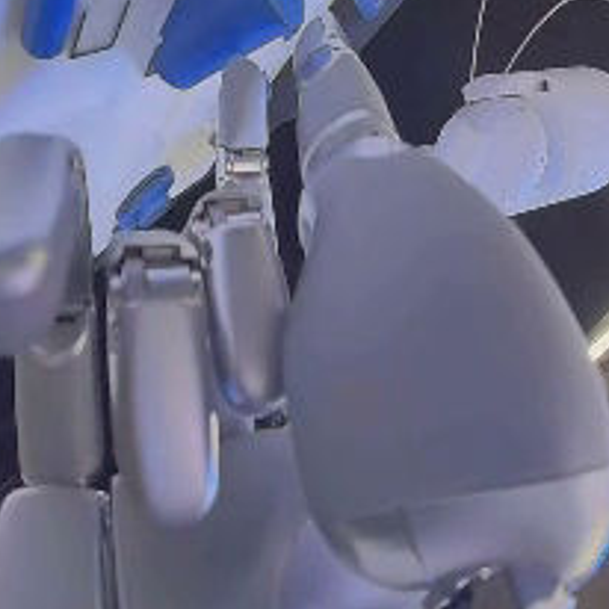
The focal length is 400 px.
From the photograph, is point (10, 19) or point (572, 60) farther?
point (572, 60)

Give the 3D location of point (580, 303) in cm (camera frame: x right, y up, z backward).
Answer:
(80.1, -3.4, -100.7)

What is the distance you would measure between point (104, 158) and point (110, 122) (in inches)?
1.33

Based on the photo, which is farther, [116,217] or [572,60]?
[572,60]

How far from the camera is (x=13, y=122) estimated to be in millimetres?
116

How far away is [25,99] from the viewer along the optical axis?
0.369 feet

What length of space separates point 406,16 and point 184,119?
0.492 metres

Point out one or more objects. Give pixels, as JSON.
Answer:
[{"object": "blue cylinder", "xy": [235, 4]}]

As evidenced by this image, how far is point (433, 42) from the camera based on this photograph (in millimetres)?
575

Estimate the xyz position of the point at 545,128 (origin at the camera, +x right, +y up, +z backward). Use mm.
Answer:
(222, 119, -307)

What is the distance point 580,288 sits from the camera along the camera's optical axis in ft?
3.250

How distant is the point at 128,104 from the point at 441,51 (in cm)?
57.9

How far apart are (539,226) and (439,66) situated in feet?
1.820

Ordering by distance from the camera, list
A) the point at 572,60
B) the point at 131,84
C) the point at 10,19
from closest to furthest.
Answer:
the point at 10,19, the point at 131,84, the point at 572,60

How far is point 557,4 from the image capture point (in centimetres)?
47.9

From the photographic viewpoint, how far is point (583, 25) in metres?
0.482

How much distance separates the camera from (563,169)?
32.0 cm

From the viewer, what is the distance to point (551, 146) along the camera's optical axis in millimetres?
311
